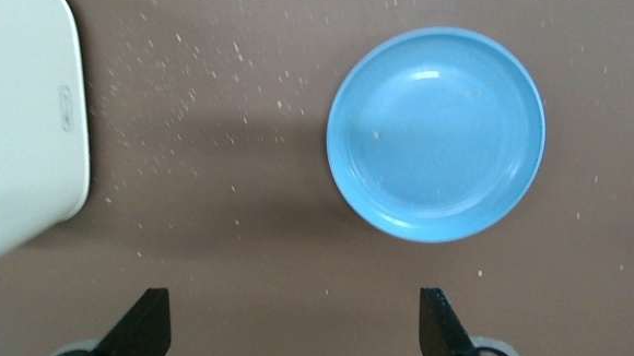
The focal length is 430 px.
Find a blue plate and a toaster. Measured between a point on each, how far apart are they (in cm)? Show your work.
Blue plate: at (436, 135), depth: about 40.2 cm
Toaster: at (20, 110), depth: about 30.7 cm
Gap across the image: about 33.0 cm
Depth gap = 40.2 - 30.7 = 9.5 cm
Straight-line distance = sqrt(gap across the image^2 + depth gap^2) = sqrt(33.0^2 + 9.5^2) = 34.3 cm
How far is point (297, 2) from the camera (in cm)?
38.5
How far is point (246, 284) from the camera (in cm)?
44.3
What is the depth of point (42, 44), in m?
0.33
